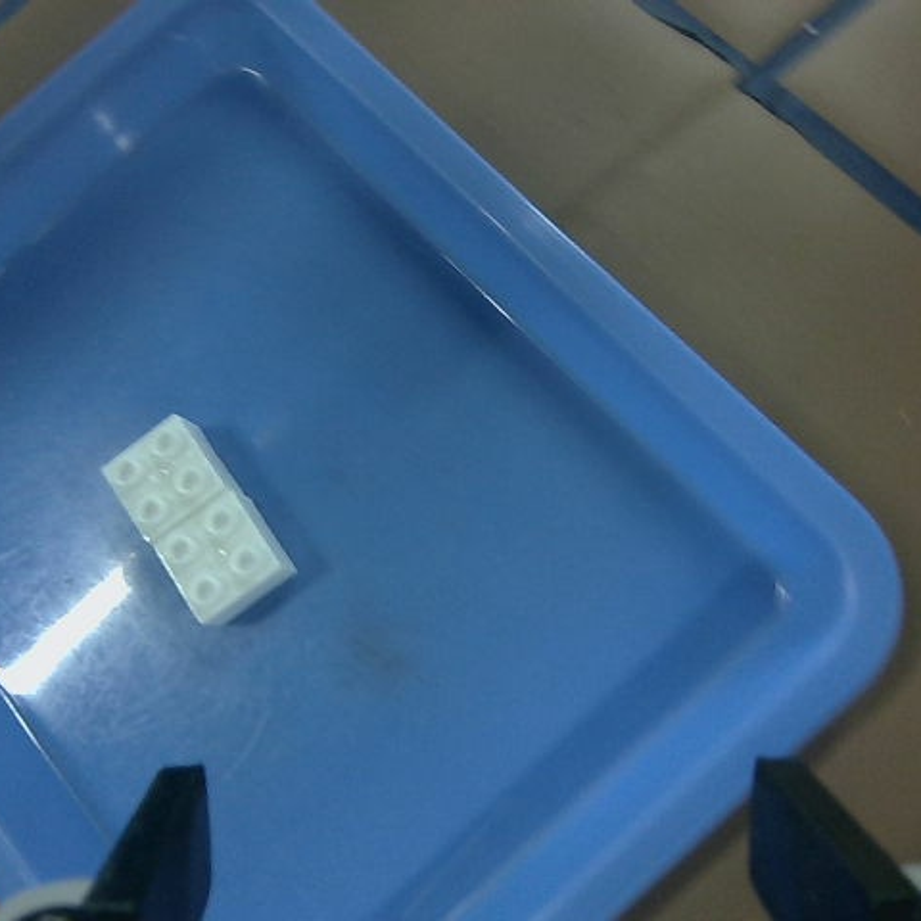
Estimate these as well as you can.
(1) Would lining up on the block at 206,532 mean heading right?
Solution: nope
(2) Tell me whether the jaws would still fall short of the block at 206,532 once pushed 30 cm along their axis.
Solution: nope
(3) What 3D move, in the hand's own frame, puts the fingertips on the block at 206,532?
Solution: left by 8.2 cm, then up by 2.0 cm, then forward by 14.8 cm
